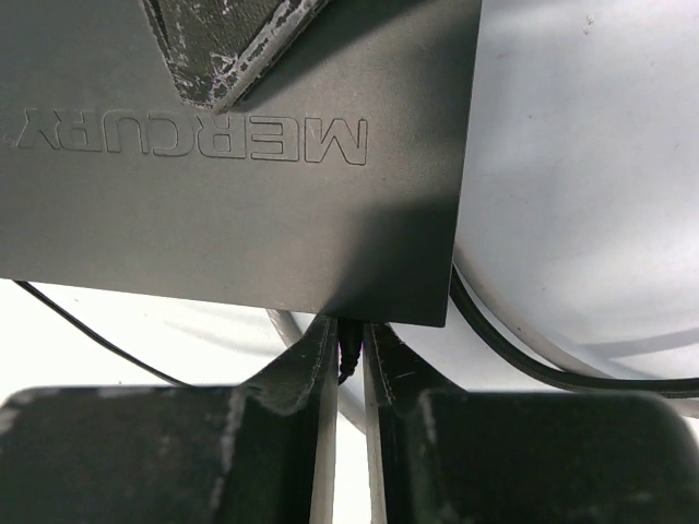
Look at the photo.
Q1. Quick one: depth of the small black plug seen at (350,347)? Round it.
A1. 0.14m, roughly.

Q2. Pixel (18,139) and the small black plug seen at (350,347): distance? Round it.
A2. I get 0.12m.

Q3. I'd like the distance from the camera to pixel (314,329). Round it.
A3. Approximately 0.12m.

Q4. What depth would a depth sensor at the camera report for pixel (18,155)? Round it.
A4. 0.13m, roughly.

